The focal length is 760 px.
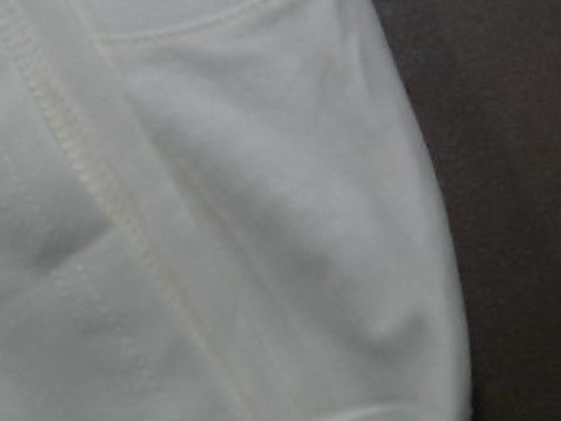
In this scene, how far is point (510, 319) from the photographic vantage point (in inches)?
6.28

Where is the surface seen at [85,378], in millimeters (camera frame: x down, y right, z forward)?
(37, -43, 169)

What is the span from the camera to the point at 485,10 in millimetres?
174

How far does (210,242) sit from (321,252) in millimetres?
25

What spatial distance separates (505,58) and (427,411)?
8.0 centimetres

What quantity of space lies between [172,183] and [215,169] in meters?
0.010

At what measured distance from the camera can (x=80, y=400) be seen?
16.9 centimetres

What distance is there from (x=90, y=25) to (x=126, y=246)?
55 millimetres

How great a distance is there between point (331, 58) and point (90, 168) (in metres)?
0.061

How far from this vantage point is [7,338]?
0.174 metres

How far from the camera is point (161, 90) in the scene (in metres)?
0.180

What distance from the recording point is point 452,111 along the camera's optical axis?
0.170 m

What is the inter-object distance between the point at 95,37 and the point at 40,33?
0.045 ft

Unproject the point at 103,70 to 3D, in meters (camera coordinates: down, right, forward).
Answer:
(-0.033, -0.042, 0.183)

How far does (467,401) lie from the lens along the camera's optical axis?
0.501 feet

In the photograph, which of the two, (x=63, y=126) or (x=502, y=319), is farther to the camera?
(x=63, y=126)

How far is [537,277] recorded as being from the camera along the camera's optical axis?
6.31 inches

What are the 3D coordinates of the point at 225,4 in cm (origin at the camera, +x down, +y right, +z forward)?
(-4.8, -1.3, 18.2)

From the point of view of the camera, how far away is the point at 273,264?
16.7 cm
